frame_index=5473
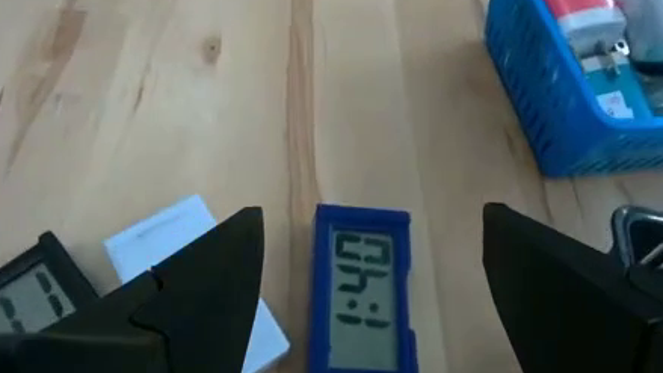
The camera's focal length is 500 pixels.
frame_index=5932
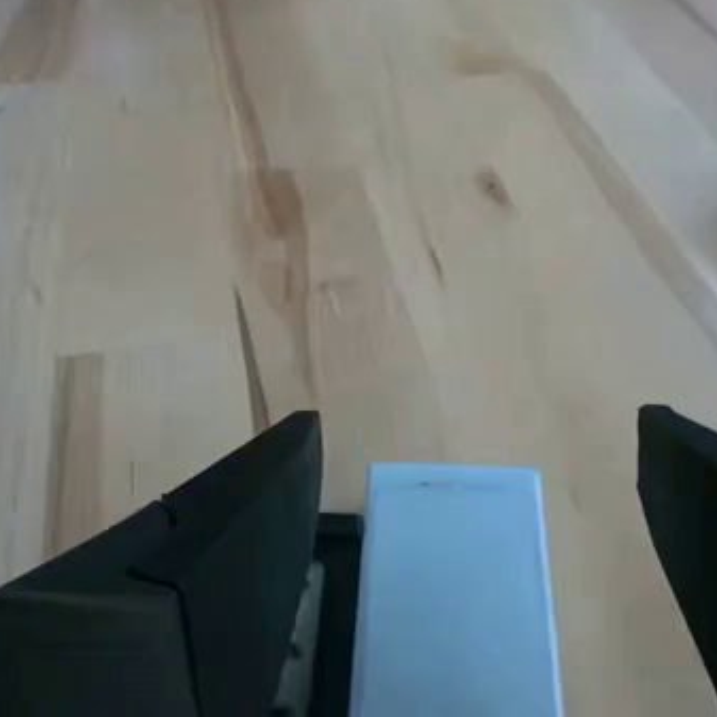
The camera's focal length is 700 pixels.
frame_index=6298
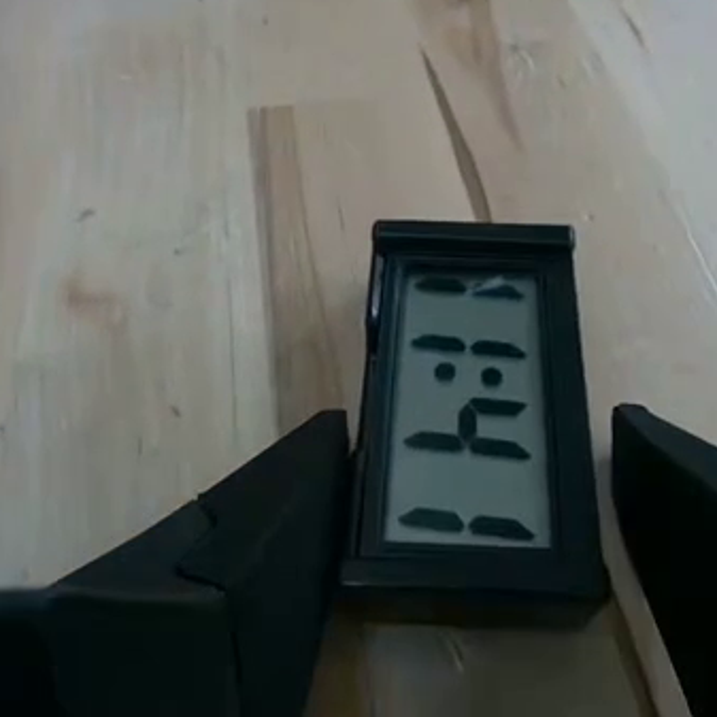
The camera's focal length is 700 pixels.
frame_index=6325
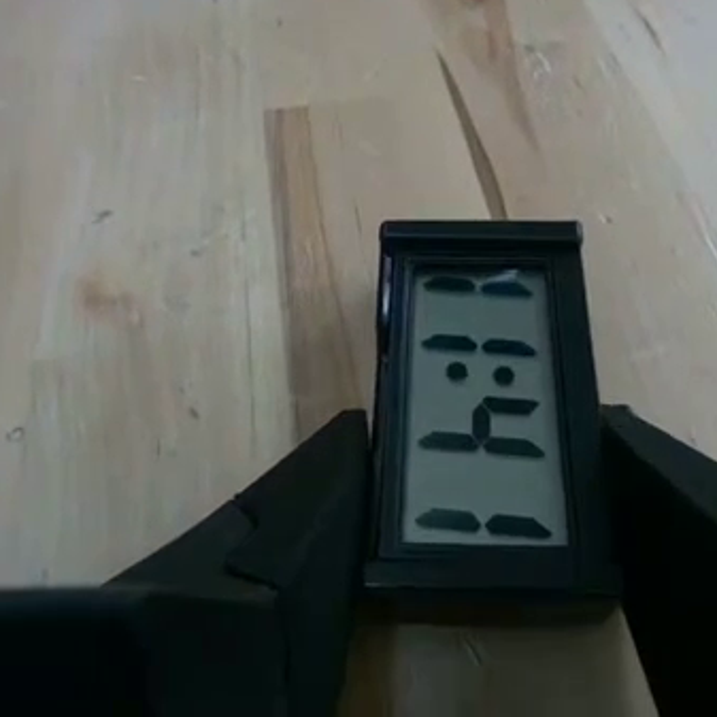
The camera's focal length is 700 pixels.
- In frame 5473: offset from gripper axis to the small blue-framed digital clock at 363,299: left by 0.2 centimetres, down by 4.8 centimetres
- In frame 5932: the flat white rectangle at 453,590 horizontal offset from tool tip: left by 0.6 centimetres
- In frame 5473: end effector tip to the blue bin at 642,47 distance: 14.3 centimetres
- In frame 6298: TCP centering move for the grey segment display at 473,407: left by 0.4 centimetres, up by 0.8 centimetres
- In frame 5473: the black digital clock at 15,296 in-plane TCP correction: left by 11.0 centimetres, down by 3.9 centimetres
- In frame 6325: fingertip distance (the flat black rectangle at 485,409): 1.0 centimetres
